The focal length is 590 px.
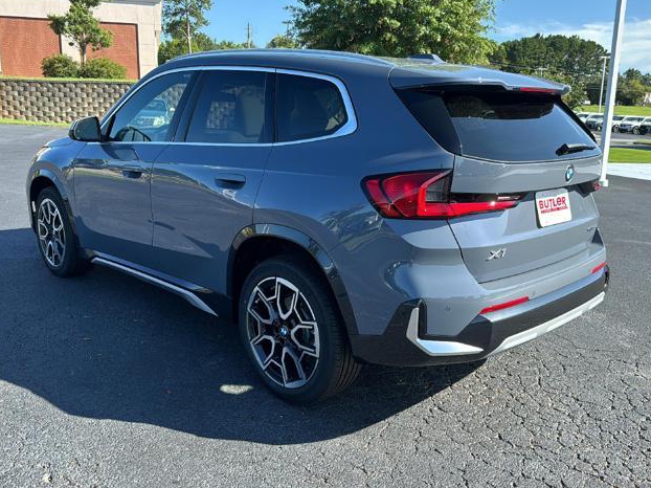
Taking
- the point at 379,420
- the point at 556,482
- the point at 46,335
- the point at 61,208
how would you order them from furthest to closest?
the point at 61,208
the point at 46,335
the point at 379,420
the point at 556,482

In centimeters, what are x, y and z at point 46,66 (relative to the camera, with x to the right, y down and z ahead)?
(-1401, -891, 2989)

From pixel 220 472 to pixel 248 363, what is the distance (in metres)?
1.12

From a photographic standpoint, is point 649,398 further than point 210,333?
No

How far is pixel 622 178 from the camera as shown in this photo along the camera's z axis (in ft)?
47.7

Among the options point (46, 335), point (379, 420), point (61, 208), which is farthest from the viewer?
point (61, 208)

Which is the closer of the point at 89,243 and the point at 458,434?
the point at 458,434

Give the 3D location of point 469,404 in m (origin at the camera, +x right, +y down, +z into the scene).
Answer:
(0.79, 0.88, 3.27)

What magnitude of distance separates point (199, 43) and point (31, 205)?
75836mm

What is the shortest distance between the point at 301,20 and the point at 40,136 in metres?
11.9

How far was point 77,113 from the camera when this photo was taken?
81.5 feet

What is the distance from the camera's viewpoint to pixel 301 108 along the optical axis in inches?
126

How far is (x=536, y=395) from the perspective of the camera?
3.37 metres

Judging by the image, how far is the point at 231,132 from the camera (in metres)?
3.52

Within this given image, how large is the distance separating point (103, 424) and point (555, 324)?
2.34 meters

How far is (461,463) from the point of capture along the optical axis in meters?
2.73

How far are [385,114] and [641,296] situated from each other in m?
3.54

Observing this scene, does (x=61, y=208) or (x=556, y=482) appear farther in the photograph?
(x=61, y=208)

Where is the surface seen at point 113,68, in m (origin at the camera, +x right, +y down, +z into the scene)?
(-10.45, -8.65, 29.35)

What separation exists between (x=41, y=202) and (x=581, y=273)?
14.7 feet

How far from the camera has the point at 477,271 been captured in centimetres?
267

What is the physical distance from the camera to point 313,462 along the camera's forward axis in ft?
8.96

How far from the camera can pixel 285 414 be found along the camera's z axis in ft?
10.3
